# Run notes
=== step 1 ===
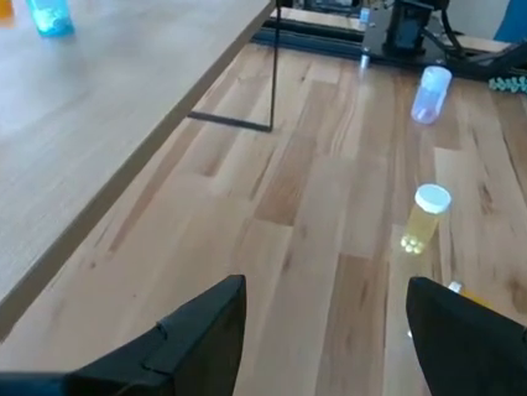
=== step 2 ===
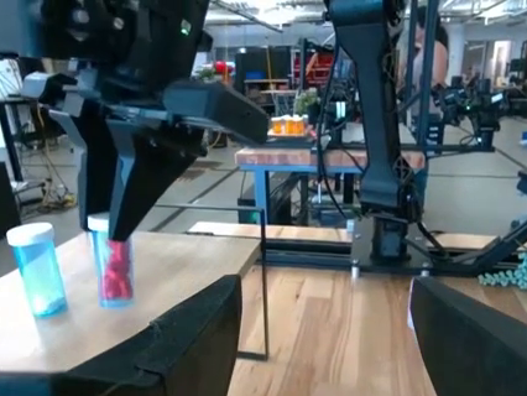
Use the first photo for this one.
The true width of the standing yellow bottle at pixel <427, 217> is 2.3 centimeters.
